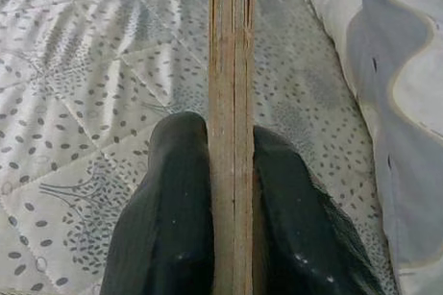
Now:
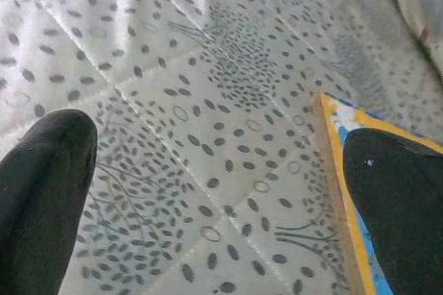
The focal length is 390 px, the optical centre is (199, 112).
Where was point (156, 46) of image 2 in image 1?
[131, 121]
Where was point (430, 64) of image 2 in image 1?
[363, 121]
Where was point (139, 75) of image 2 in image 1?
[117, 142]
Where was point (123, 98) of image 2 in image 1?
[105, 157]
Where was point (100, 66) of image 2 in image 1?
[92, 137]
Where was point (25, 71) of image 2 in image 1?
[46, 142]
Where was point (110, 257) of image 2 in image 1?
[89, 252]
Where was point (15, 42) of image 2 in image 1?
[42, 123]
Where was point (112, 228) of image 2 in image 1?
[91, 236]
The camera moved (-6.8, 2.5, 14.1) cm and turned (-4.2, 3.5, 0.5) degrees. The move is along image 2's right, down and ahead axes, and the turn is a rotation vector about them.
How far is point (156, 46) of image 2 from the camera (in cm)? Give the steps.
Match in image 1: (131, 121)
Lens distortion: small
With the camera's turn undone = (131, 121) rotated by (4.2, -3.5, -0.5) degrees = (106, 93)
Disparity in x = 106 − 156 = -50 px
Pixels from centre = 106 − 199 = -93 px
Depth = (focal length × move right − pixels from centre × move ahead) ÷ disparity = (390 × (-6.8) − (-93) × 14.1) ÷ (-50) = (-2652 − (-1311.3)) ÷ (-50) = -1340.7 ÷ (-50) = 26.8 cm
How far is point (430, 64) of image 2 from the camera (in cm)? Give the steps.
Match in image 1: (363, 121)
Lens distortion: small
With the camera's turn undone = (363, 121) rotated by (4.2, -3.5, -0.5) degrees = (336, 91)
Disparity in x = 336 − 430 = -94 px
Pixels from centre = 336 − 199 = 137 px
Depth = (focal length × move right − pixels from centre × move ahead) ÷ disparity = (390 × (-6.8) − 137 × 14.1) ÷ (-94) = (-2652 − 1931.7) ÷ (-94) = -4583.7 ÷ (-94) = 48.8 cm
